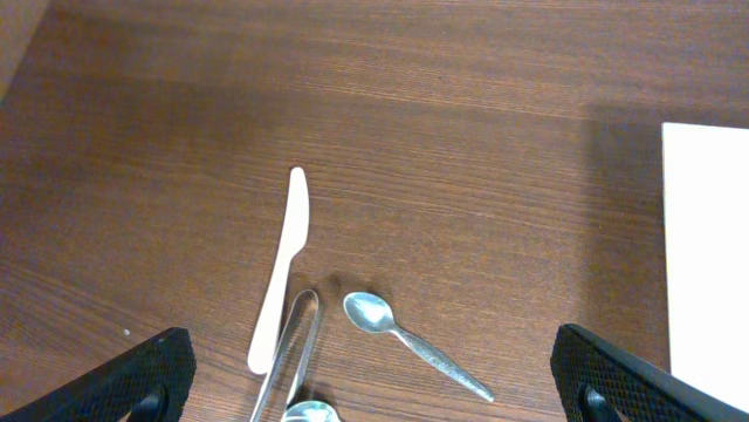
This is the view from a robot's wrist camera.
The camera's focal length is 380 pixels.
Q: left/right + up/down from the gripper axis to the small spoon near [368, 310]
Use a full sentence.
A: It's 0.6 centimeters left and 13.4 centimeters down in the gripper's frame.
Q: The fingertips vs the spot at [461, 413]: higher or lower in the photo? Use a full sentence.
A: In the photo, the fingertips appear higher than the spot at [461, 413].
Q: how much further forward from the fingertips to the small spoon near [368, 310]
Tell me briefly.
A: 17.1 centimeters from the fingertips.
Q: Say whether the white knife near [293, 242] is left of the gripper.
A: Yep
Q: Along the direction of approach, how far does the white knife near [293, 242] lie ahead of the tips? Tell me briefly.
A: Roughly 21.9 centimeters ahead of the tips.
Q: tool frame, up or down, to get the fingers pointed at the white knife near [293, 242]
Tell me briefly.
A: It's down.
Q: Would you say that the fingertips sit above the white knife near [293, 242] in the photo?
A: Nope.
